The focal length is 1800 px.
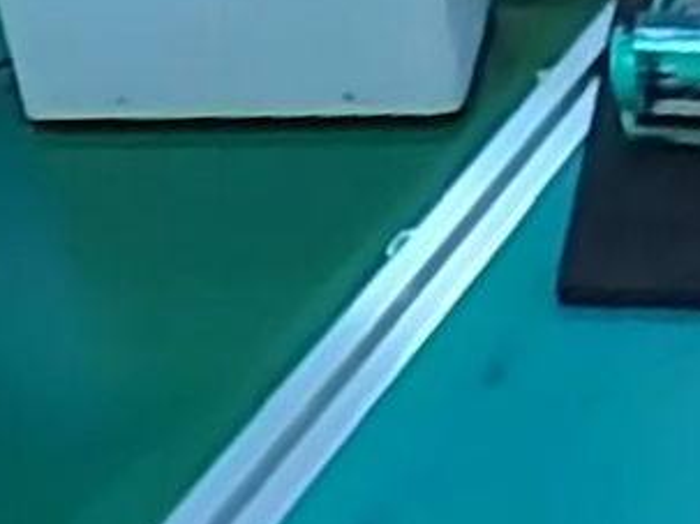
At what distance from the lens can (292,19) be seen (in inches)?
32.46

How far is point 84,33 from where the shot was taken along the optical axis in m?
0.856

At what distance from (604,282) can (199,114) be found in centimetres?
24.7

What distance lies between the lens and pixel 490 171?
805mm

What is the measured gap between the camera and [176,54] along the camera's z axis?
84.7cm

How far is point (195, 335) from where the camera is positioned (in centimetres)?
98.9

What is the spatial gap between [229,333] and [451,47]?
0.784 ft

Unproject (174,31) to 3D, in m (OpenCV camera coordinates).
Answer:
(-0.081, -0.107, 0.843)

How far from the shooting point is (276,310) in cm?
98.0

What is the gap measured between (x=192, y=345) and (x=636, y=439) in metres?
0.373

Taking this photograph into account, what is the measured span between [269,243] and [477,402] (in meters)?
0.307

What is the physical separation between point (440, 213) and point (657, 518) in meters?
0.193

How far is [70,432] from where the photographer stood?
0.995 m

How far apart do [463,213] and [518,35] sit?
208 millimetres

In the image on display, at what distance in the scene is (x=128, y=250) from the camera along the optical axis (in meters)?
0.977

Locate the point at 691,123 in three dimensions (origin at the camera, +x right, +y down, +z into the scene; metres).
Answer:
(0.148, -0.060, 0.771)

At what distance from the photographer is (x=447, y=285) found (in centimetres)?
73.8

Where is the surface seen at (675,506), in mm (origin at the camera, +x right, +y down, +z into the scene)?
(118, 89, 648)
